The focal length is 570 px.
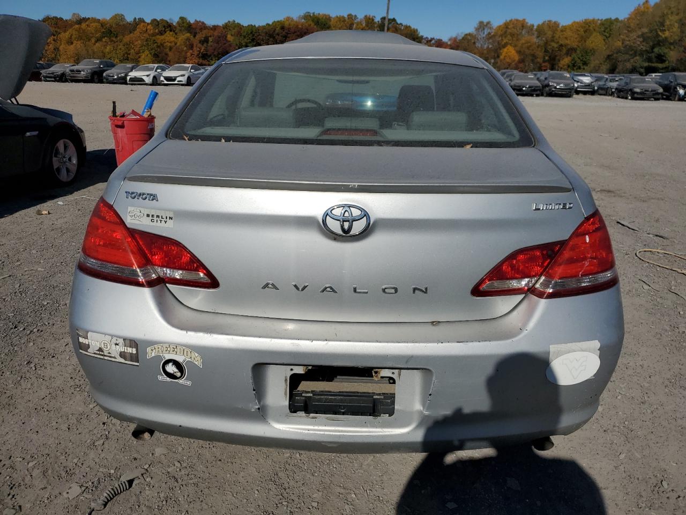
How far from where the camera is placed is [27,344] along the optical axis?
3.27 metres

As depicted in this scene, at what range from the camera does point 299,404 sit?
188cm

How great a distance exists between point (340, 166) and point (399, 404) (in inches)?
32.0

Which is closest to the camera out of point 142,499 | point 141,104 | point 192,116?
point 142,499

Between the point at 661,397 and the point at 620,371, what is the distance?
28cm

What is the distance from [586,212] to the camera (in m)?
1.89

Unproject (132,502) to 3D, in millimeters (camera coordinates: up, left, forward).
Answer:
(-919, 789, 2146)

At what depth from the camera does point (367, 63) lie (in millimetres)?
2852

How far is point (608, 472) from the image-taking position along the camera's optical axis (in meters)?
2.38

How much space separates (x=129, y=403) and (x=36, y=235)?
3946 mm

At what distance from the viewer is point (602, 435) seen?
2.63 metres

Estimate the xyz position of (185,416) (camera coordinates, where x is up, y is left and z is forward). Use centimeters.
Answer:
(-53, 53, 192)

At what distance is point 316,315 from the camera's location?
1845 mm

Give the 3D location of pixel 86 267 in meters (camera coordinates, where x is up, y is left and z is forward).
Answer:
(-0.04, 0.89, 1.99)

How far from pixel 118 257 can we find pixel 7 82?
538 cm

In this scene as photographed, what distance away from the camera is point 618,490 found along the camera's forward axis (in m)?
2.28

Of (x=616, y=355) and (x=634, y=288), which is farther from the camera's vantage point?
(x=634, y=288)

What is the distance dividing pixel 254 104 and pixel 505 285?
177cm

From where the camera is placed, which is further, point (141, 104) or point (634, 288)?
point (141, 104)

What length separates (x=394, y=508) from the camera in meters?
2.16

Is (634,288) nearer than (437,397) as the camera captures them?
No

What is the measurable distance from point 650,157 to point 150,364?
1152 centimetres

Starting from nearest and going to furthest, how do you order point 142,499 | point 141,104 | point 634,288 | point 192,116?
1. point 142,499
2. point 192,116
3. point 634,288
4. point 141,104
